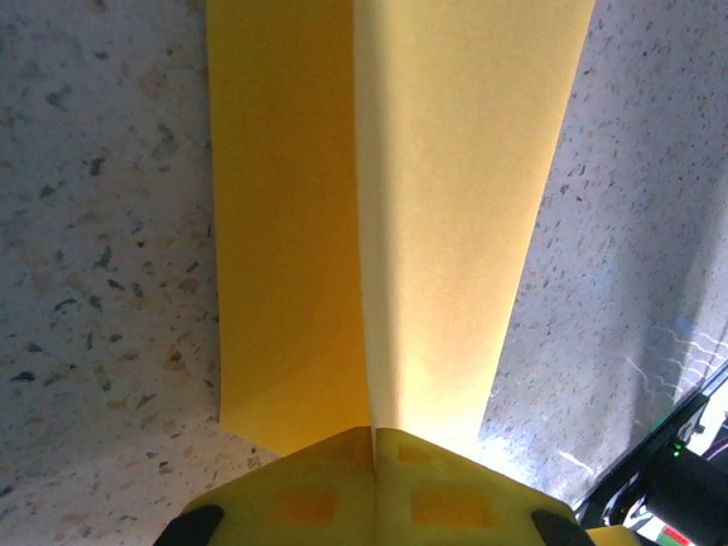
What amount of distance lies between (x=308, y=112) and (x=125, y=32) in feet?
0.094

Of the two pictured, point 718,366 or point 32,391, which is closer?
point 32,391

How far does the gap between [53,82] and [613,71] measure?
14.6 cm

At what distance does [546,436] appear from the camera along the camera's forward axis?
23.6cm

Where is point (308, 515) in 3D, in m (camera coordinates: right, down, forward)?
(-0.008, 0.033, 0.066)

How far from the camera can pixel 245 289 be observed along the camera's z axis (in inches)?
3.60

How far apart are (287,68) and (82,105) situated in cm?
3.0

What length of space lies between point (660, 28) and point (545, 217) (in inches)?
2.76

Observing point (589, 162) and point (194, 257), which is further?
point (589, 162)

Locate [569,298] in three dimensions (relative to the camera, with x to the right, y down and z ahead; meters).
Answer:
(0.080, 0.010, 0.189)

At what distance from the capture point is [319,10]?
7.7cm

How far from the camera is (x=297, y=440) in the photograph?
10.8 centimetres

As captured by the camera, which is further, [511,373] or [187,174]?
[511,373]

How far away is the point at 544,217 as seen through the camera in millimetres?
153

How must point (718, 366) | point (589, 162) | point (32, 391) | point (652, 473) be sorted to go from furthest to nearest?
point (718, 366)
point (652, 473)
point (589, 162)
point (32, 391)

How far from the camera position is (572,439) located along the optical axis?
0.860 ft

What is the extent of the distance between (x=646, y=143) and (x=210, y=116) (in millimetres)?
165

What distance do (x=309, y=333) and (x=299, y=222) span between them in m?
0.023

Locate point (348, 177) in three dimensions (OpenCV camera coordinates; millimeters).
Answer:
(-3, -18, 91)

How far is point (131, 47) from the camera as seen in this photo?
0.067m

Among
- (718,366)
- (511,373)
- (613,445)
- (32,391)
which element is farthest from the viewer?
(718,366)

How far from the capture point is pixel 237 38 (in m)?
0.074

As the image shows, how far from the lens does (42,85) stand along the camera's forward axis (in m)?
0.062
